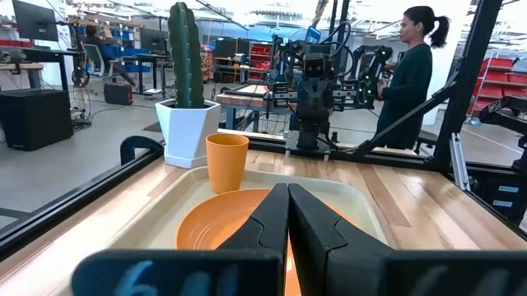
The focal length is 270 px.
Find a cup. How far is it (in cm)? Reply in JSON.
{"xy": [227, 146], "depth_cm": 46.1}
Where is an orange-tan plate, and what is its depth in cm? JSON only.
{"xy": [212, 221], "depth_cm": 40.2}
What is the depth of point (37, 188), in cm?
212.6
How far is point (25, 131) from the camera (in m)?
2.754
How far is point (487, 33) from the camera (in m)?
0.620
